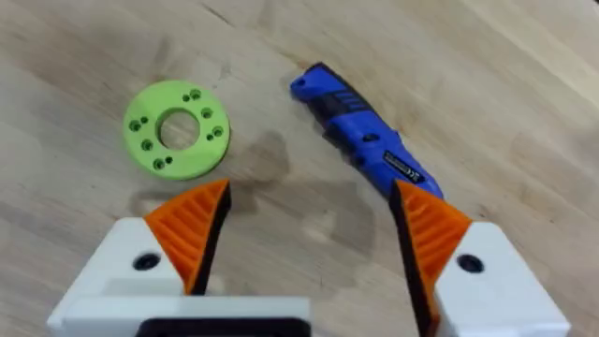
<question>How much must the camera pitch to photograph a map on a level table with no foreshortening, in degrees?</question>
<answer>roughly 14 deg</answer>
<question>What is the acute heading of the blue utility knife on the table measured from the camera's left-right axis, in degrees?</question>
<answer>roughly 46 deg</answer>
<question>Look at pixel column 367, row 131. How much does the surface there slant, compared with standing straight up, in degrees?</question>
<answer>roughly 81 deg</answer>
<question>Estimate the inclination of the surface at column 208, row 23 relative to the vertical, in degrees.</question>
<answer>roughly 90 deg</answer>
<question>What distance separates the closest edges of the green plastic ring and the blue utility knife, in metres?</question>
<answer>roughly 0.07 m</answer>
